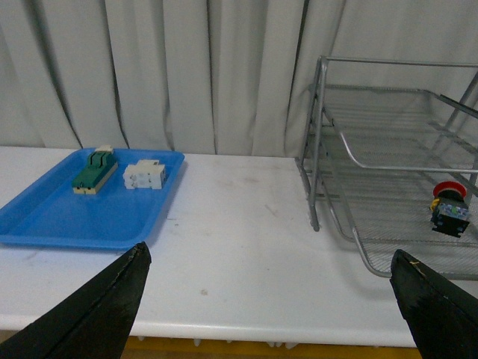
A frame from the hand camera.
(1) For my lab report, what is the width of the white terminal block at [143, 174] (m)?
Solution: Just about 0.083 meters.
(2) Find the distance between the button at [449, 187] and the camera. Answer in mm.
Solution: Roughly 406 millimeters.
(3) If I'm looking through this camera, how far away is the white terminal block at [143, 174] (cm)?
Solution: Somewhere near 60.3 centimeters.
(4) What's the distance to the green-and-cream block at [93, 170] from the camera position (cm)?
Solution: It's about 61.8 centimeters away.
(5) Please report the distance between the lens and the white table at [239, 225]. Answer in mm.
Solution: Depth: 522 millimeters.
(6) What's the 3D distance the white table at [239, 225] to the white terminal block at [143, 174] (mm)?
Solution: roughly 228 millimeters
